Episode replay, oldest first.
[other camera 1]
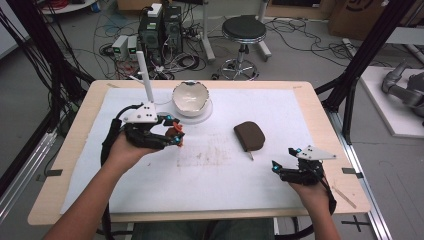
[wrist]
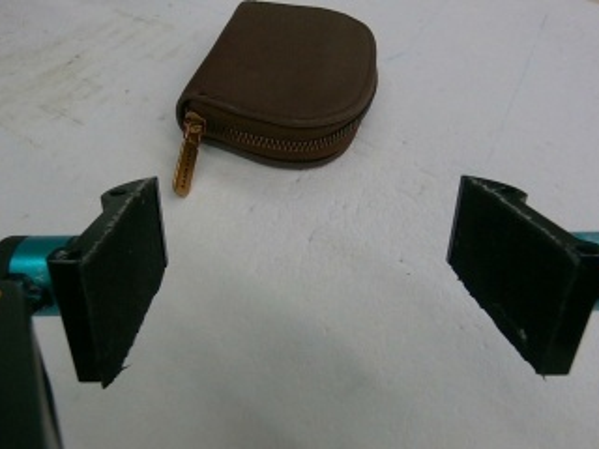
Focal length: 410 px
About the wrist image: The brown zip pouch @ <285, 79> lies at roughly 18.8 centimeters from the camera.
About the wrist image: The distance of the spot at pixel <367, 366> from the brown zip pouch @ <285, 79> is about 12.8 centimeters.
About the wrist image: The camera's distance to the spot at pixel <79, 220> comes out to 16.2 centimeters.
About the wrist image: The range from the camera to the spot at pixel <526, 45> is 28.5 centimeters.
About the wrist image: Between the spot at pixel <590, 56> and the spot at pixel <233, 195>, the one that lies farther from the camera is the spot at pixel <590, 56>.
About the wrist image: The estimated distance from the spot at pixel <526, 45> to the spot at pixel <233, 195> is 23.9 centimeters.
